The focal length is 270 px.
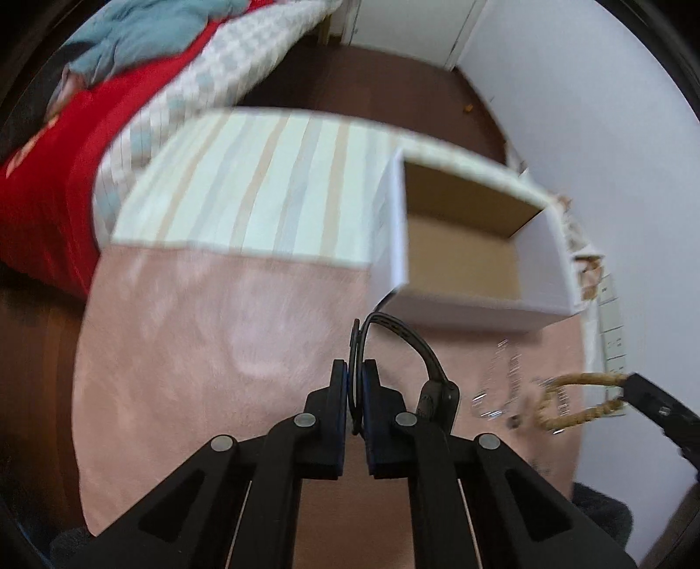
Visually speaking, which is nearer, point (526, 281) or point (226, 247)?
point (226, 247)

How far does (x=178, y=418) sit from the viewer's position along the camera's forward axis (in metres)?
0.157

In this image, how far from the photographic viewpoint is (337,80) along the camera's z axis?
3.612 ft

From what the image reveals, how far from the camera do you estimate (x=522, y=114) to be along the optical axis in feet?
2.992

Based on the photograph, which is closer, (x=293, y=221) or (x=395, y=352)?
(x=395, y=352)

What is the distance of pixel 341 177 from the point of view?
258 mm

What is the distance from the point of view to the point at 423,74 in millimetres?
1355

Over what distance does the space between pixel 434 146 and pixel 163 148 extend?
0.354 metres

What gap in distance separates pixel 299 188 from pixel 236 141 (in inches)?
4.42

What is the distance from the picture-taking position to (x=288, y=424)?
0.071 metres

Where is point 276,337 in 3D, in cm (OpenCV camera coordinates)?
(-5.7, 3.0, 19.4)

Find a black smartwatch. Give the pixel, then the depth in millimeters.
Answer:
(440,395), 110 millimeters

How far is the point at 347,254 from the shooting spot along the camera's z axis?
0.749ft

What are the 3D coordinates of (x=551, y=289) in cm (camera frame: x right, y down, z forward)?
(19.0, -0.8, 20.4)

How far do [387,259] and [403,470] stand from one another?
128 mm

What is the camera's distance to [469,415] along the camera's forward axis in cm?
19.9

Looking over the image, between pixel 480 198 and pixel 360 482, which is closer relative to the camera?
pixel 360 482

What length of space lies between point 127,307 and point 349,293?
19.8 centimetres
